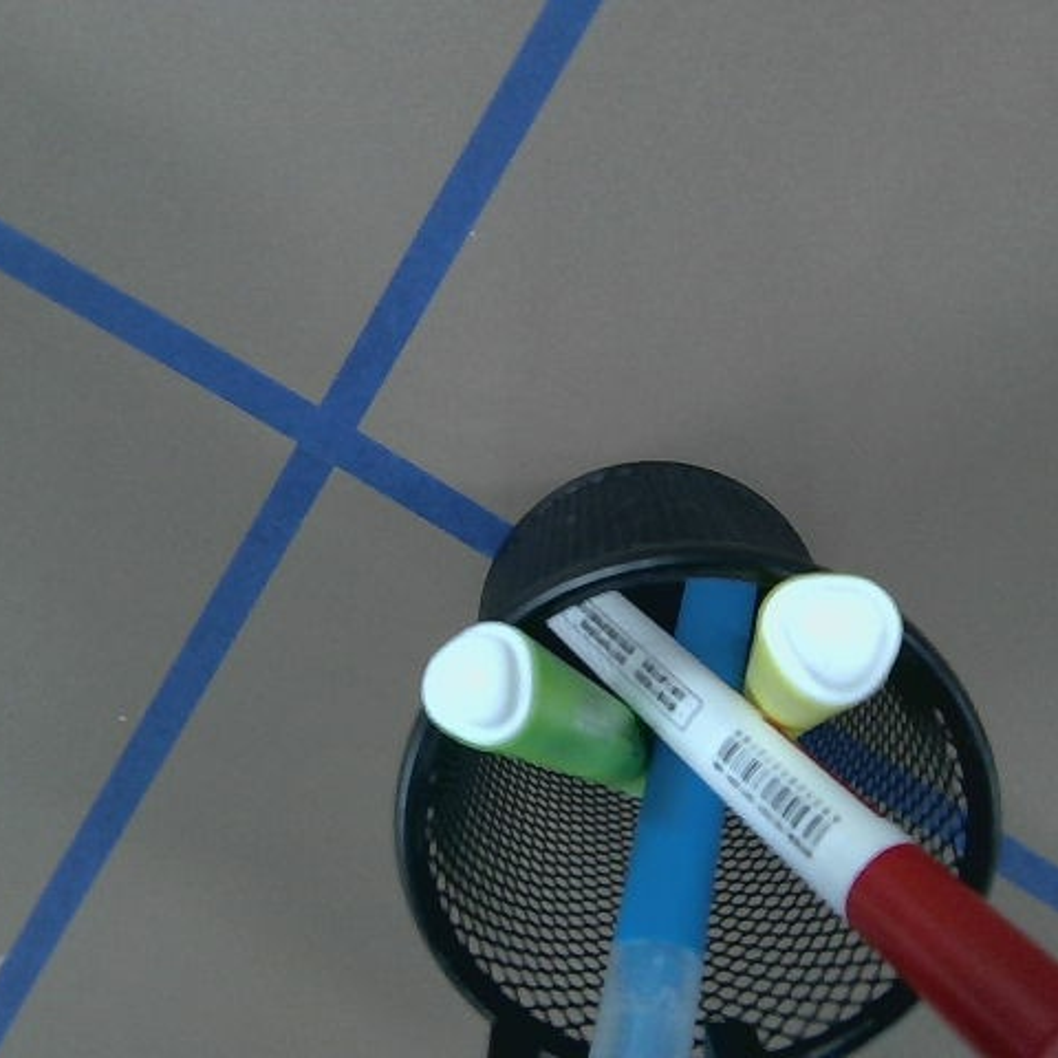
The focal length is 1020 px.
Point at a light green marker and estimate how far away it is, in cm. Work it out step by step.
Position in the image: (497, 688)
Edge pixels: (525, 759), (555, 658)
Apparent span = sqrt((555 - 525)^2 + (759 - 658)^2) = 105 px
Real span: about 1.4 cm
Distance from the camera = focal length * real span / apparent span = 1020 * 1.4 / 105 = 13.6 cm
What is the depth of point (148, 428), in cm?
23.7
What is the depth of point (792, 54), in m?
0.213
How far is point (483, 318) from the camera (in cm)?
22.8
